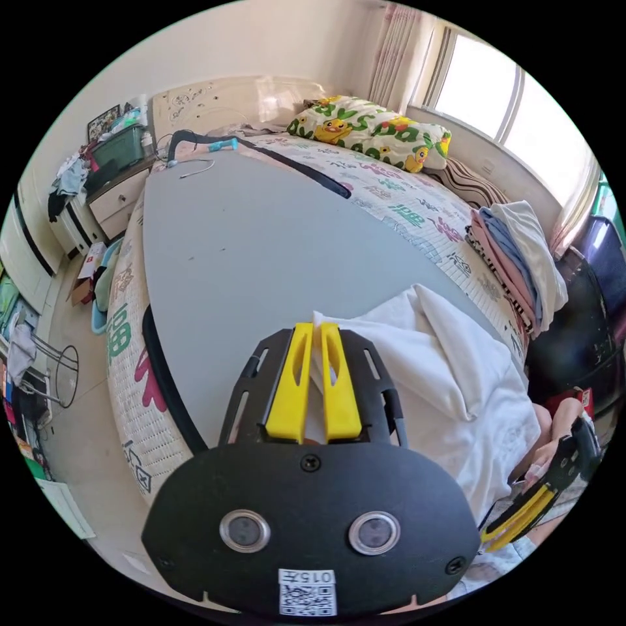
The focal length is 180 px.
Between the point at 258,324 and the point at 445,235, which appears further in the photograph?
the point at 445,235

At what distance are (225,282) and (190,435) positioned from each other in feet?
0.743

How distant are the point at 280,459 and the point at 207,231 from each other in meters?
0.428

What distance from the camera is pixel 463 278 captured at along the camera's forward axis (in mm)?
388

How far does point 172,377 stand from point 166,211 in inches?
19.71

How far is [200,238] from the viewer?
0.319 m

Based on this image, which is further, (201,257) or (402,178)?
(402,178)

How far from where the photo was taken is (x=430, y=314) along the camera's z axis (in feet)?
0.856

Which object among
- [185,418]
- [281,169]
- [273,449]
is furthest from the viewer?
[281,169]

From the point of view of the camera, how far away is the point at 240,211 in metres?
0.379

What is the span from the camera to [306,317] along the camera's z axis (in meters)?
0.253

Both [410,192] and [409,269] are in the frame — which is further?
[410,192]

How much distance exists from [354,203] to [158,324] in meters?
0.561

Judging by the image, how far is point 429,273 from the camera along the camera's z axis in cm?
34.6

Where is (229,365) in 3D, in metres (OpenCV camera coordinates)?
(-0.105, 0.059, 0.208)

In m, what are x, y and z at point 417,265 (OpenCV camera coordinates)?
(0.226, -0.116, 0.354)

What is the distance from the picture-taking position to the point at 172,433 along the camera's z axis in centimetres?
16.1

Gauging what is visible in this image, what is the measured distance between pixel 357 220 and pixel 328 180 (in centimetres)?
28.3

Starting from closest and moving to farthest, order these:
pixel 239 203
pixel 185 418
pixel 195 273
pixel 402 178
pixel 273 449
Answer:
pixel 273 449
pixel 185 418
pixel 195 273
pixel 239 203
pixel 402 178

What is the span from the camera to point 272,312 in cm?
25.2

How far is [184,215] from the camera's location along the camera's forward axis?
0.363 m

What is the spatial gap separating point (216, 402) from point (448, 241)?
28.01 inches

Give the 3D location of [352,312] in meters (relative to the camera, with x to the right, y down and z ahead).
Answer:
(0.056, -0.009, 0.266)
